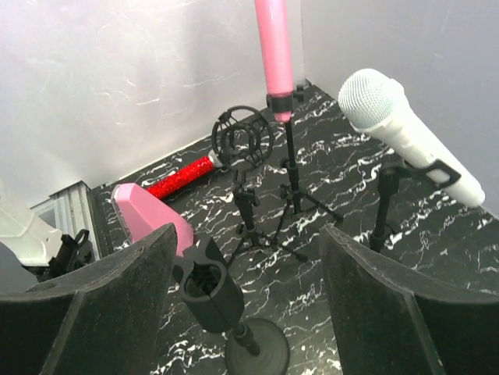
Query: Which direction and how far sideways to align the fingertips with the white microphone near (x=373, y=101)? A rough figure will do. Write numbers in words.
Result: Right by four inches.
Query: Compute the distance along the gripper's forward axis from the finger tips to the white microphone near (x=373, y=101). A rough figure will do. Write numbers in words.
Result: Five inches.
